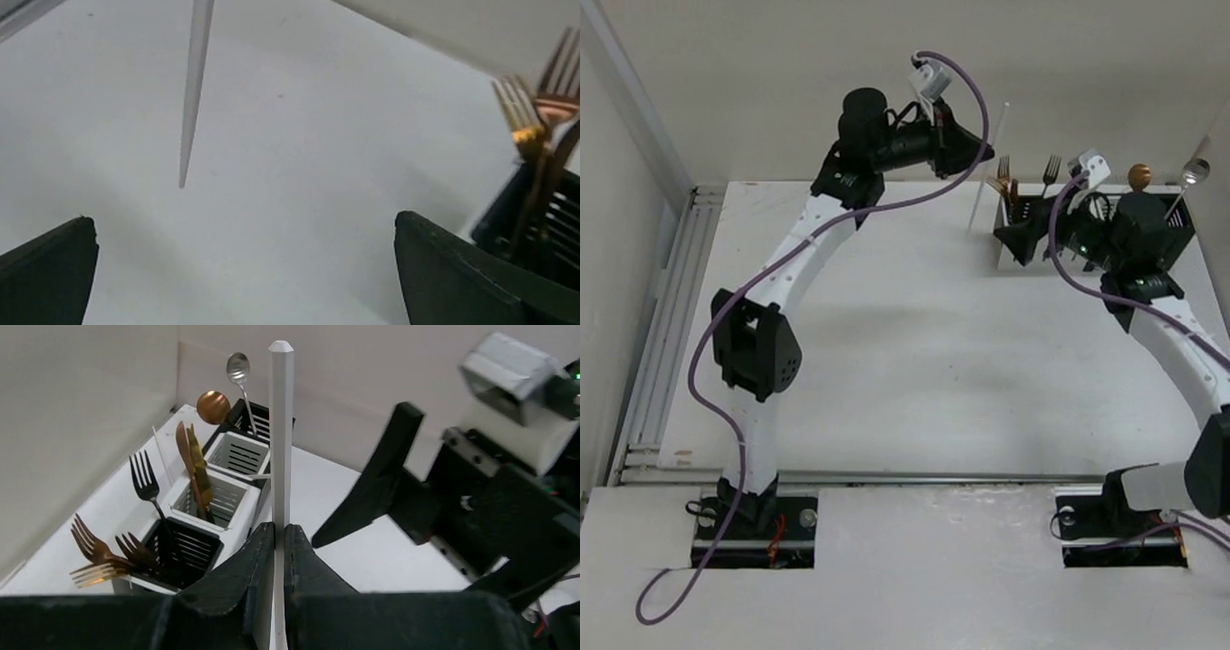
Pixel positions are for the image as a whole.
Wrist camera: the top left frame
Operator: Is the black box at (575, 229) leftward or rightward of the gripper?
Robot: right
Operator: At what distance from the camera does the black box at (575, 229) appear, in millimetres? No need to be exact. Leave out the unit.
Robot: 334
